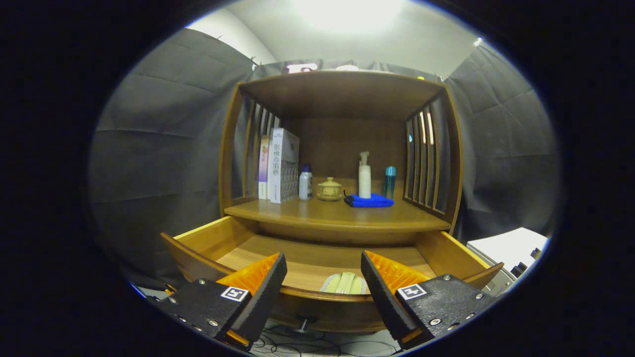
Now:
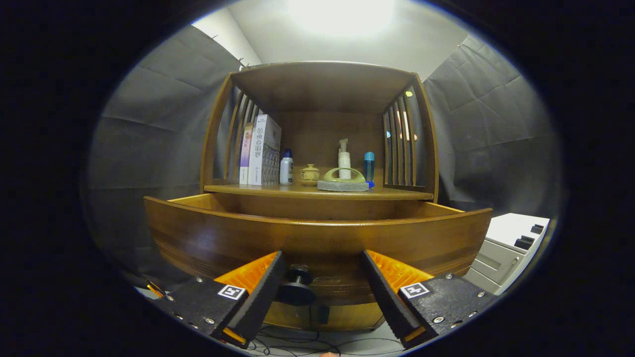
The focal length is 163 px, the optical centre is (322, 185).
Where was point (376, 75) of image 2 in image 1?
[401, 85]
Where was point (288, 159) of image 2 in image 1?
[308, 174]
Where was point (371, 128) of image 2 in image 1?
[394, 136]
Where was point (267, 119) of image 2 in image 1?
[283, 134]
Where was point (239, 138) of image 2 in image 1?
[256, 149]
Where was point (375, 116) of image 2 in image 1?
[398, 124]
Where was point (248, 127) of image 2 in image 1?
[264, 140]
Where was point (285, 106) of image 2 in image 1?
[302, 114]
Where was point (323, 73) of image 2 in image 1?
[342, 83]
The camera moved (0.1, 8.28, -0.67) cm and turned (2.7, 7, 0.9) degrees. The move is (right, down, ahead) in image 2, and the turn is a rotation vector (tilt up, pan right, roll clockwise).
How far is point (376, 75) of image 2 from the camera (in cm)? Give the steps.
Same point in image 1: (401, 85)
Lens distortion: too large to triangulate
Depth by eye: about 34.5 cm
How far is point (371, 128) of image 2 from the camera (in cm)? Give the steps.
Same point in image 1: (394, 136)
Lens distortion: too large to triangulate
Depth by eye: about 64.9 cm
